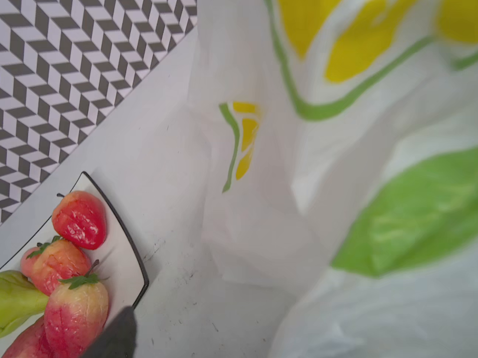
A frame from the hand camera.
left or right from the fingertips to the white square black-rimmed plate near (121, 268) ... left
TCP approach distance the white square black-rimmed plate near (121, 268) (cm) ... 15
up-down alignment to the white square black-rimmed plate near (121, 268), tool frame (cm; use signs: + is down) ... 13
